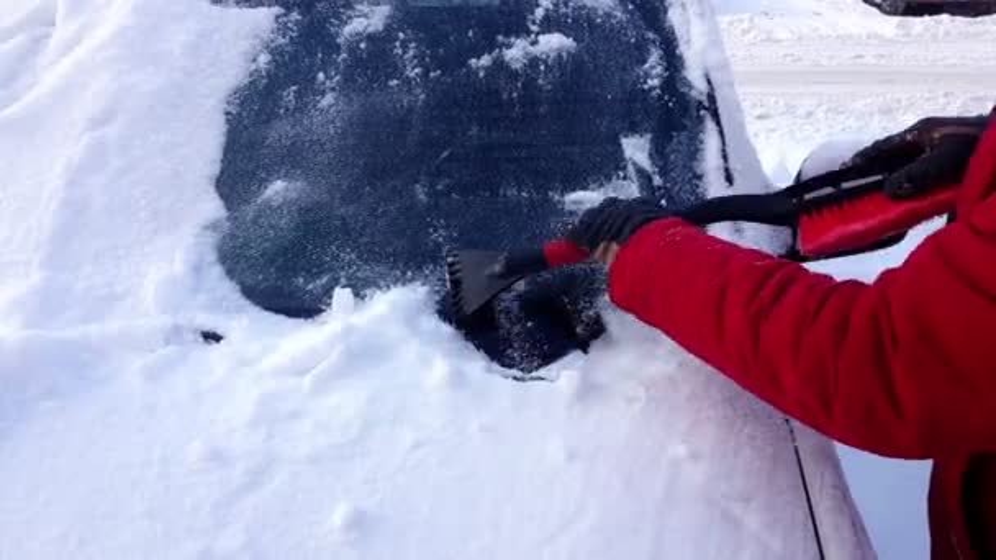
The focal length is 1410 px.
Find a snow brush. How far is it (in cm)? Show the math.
Position in the image: (795, 207)
Endpoints: (446, 275), (952, 192)
Apparent size = √((952 - 446)² + (275 - 192)²) = 513 px
Physical size ≈ 63.8 cm
Depth = focal length · physical size / apparent size = 1410 · 63.8 / 513 = 175.4 cm
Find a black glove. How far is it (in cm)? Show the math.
Position in the image: (924, 154)
Endpoints: (851, 164), (985, 130)
Apparent size = √((985 - 851)² + (164 - 130)²) = 138 px
Physical size ≈ 16.0 cm
Depth = focal length · physical size / apparent size = 1410 · 16.0 / 138 = 163.5 cm
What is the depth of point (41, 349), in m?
1.680
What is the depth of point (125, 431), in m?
1.595
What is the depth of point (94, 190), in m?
1.881
